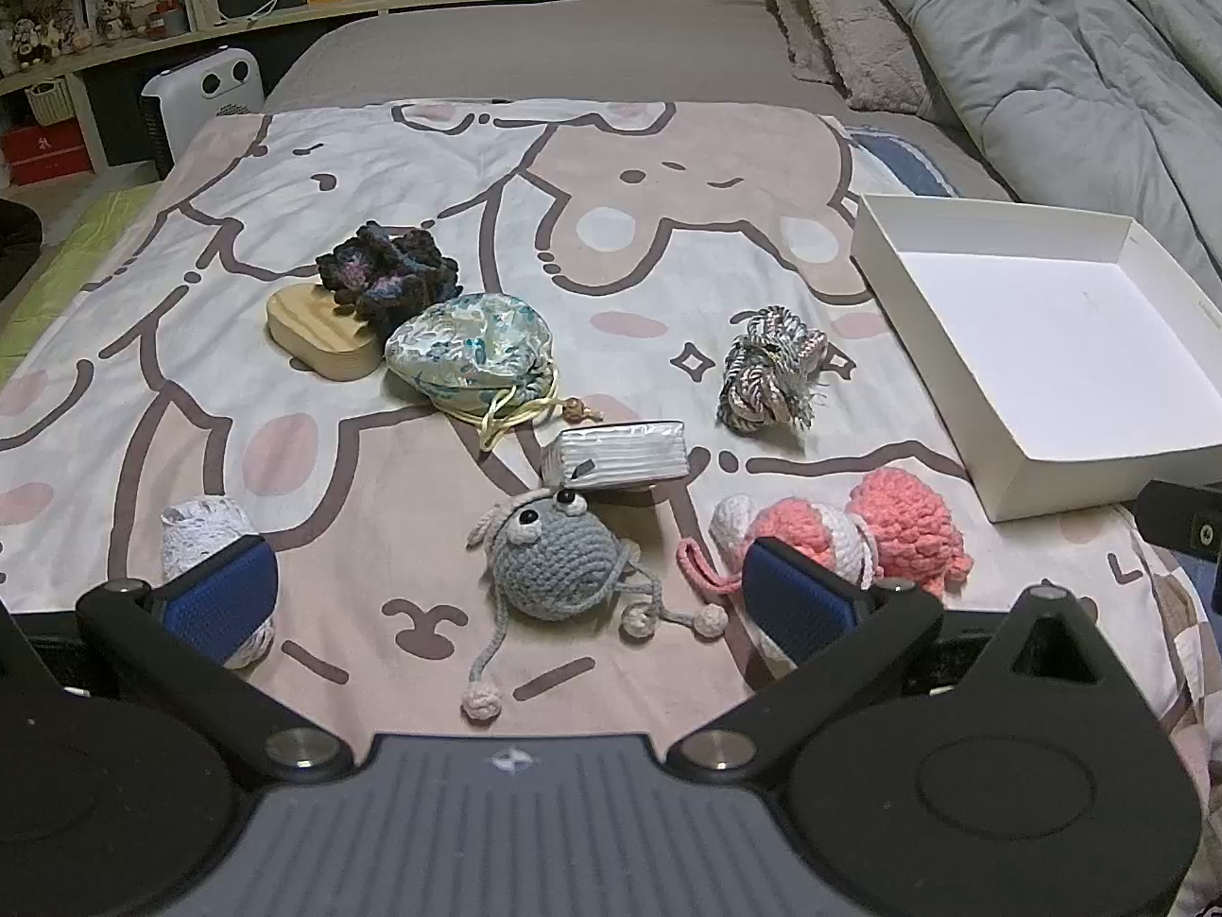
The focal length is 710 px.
If the only one of the wooden block at pixel x=323, y=337 and the pink crochet toy at pixel x=881, y=530 left unmoved is the one nearest the lens, is the pink crochet toy at pixel x=881, y=530 left unmoved? Answer: Yes.
Which way do you tap the silver pouch, left or right in this view, to close the gap between it and the wooden block at pixel x=323, y=337? Answer: Left.
If the grey crochet toy at pixel x=559, y=554 and the wooden block at pixel x=323, y=337 were packed into a tray keeping their left-to-right order from the photo, which end would the grey crochet toy at pixel x=559, y=554 go in, left or right? Answer: Right.
If a ripple spread out evenly in all directions from the camera, which object would it pass first, the wooden block at pixel x=323, y=337 or the grey crochet toy at pixel x=559, y=554? Answer: The grey crochet toy.
Which way, left or right in the camera's view, would the grey crochet toy at pixel x=559, y=554 move if kicked on the side turned away from the pink crochet toy at pixel x=881, y=530? Answer: Right.
To swap the silver pouch and the pink crochet toy at pixel x=881, y=530, which way should someone at the camera slide the silver pouch, left or right? Answer: Right.
